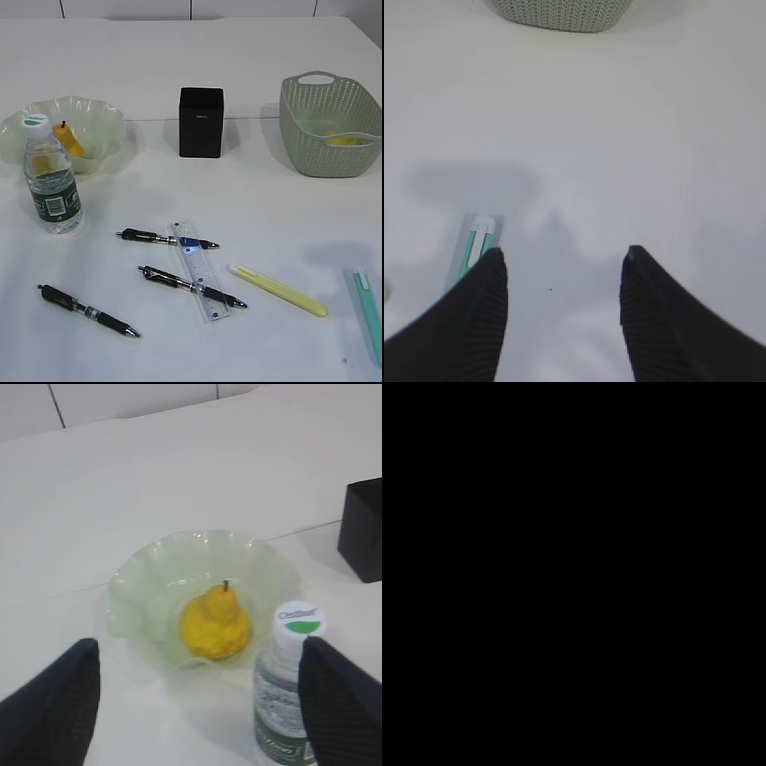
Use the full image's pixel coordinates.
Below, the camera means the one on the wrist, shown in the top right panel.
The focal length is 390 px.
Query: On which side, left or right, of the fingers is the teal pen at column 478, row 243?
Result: Left
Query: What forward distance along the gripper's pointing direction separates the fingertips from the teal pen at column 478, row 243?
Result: 0.125 metres
